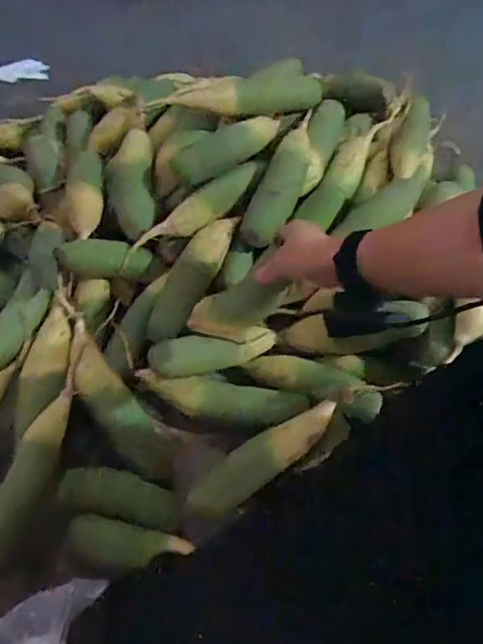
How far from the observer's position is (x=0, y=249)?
0.79 meters

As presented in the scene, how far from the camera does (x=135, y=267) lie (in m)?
0.80

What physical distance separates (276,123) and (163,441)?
1.660 ft

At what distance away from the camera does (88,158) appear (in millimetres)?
876

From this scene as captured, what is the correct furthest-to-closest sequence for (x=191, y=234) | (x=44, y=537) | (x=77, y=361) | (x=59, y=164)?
(x=59, y=164)
(x=191, y=234)
(x=77, y=361)
(x=44, y=537)

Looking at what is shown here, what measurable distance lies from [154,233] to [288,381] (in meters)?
0.29

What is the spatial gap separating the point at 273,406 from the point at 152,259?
0.950ft

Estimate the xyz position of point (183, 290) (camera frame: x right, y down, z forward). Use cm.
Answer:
(-8.5, -4.6, 74.6)

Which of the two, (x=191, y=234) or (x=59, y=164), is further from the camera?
(x=59, y=164)

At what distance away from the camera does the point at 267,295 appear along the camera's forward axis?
0.71 meters

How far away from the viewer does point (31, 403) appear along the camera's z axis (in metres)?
0.70

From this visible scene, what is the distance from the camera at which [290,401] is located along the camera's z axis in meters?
0.71

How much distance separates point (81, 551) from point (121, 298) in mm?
370

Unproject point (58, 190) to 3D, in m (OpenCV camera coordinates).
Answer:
(-0.279, -0.201, 0.774)

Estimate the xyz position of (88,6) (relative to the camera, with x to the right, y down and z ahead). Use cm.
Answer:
(-33.1, -68.1, 110.0)

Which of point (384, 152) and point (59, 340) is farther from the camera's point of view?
point (384, 152)

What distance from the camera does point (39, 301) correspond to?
2.335ft

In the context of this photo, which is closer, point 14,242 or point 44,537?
point 44,537

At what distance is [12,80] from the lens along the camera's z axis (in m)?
1.18

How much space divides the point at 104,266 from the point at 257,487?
39.8cm

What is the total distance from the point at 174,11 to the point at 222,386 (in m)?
0.78

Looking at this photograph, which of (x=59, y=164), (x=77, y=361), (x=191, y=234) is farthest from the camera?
(x=59, y=164)

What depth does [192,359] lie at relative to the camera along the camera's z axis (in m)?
0.74
